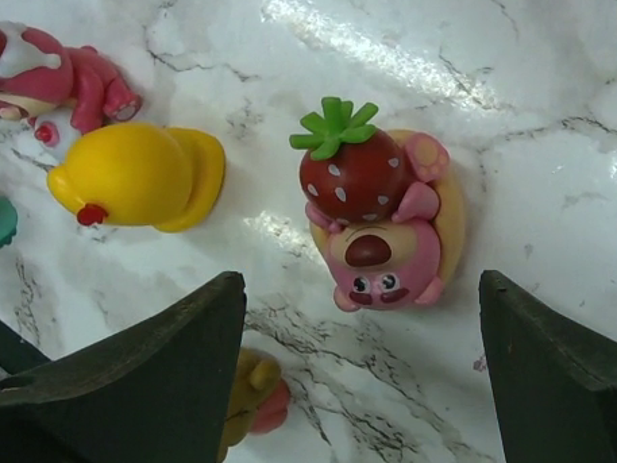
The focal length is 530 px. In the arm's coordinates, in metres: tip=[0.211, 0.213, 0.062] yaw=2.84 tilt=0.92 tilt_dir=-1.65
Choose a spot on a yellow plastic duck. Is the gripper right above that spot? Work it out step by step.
Yellow plastic duck: at (130, 172)
Going straight down, the gripper lands at: (372, 280)
Gap right in the image ≈ -0.077 m
Gap up in the image ≈ 0.035 m
Image right, in the arm's axes = (cos(yaw), sin(yaw)) = (cos(2.84), sin(2.84)) = (-0.955, 0.297)
Image up, in the arm's axes = (-sin(yaw), cos(yaw)) = (-0.297, -0.955)
Move = gap right × image right + gap up × image up = -0.077 × (-0.955, 0.297) + 0.035 × (-0.297, -0.955) = (0.063, -0.056) m
Target = tip + move = (0.211, 0.213) + (0.063, -0.056) = (0.274, 0.157) m
Distance to move = √(0.063² + (-0.056)²) = 0.084 m
Lined up (within 0.02 m)? 0.084 ≥ 0.02, so no
